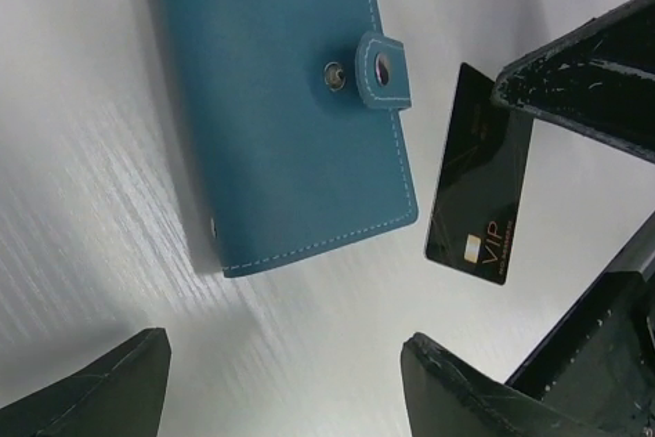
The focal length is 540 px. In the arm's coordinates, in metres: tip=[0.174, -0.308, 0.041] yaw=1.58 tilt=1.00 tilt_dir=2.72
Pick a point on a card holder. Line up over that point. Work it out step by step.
Card holder: pixel (293, 79)
Spot straight below the gripper: (232, 337)
Gap right in the image ≈ 0.010 m
Gap up in the image ≈ 0.078 m
Image right, in the arm's axes = (cos(yaw), sin(yaw)) = (cos(1.58), sin(1.58)) = (-0.009, 1.000)
Image up, in the arm's axes = (-sin(yaw), cos(yaw)) = (-1.000, -0.009)
Move = gap right × image right + gap up × image up = 0.010 × (-0.009, 1.000) + 0.078 × (-1.000, -0.009) = (-0.078, 0.009) m
New position = tip + move = (0.174, -0.308) + (-0.078, 0.009) = (0.096, -0.299) m
Length of the move = √((-0.078)² + 0.009²) = 0.079 m
Already lined up (within 0.02 m)? 0.079 ≥ 0.02, so no
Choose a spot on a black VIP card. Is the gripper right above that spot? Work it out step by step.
Black VIP card: pixel (487, 141)
Spot straight below the gripper: (232, 337)
Gap right in the image ≈ 0.124 m
Gap up in the image ≈ 0.079 m
Image right, in the arm's axes = (cos(yaw), sin(yaw)) = (cos(1.58), sin(1.58)) = (-0.009, 1.000)
Image up, in the arm's axes = (-sin(yaw), cos(yaw)) = (-1.000, -0.009)
Move = gap right × image right + gap up × image up = 0.124 × (-0.009, 1.000) + 0.079 × (-1.000, -0.009) = (-0.080, 0.123) m
New position = tip + move = (0.174, -0.308) + (-0.080, 0.123) = (0.094, -0.185) m
Length of the move = √((-0.080)² + 0.123²) = 0.147 m
Lined up (within 0.02 m)? 0.147 ≥ 0.02, so no
